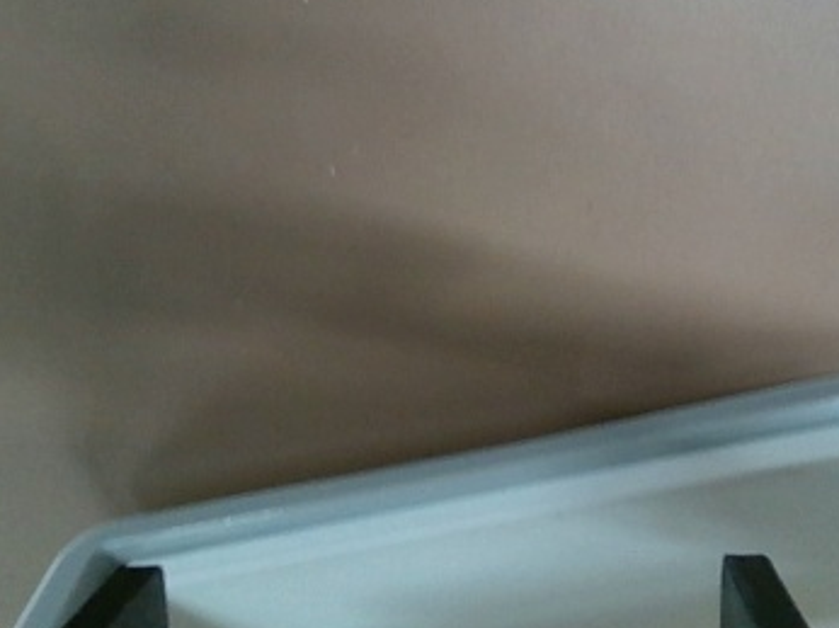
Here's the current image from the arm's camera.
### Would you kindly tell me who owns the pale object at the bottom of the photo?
I'm sorry, but I can't tell who owns it from the photo.

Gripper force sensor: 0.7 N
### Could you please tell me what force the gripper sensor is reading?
The gripper force sensor is reading 0.7 N.

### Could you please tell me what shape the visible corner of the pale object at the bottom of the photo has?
The visible corner is rounded.

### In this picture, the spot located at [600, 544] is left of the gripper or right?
right

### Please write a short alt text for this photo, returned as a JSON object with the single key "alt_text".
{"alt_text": "Close view of a pale blue-grey object with a raised rim on a brownish surface, with two dark gripper fingertips at the bottom edge."}

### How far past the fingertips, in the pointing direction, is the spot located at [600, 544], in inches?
3.3

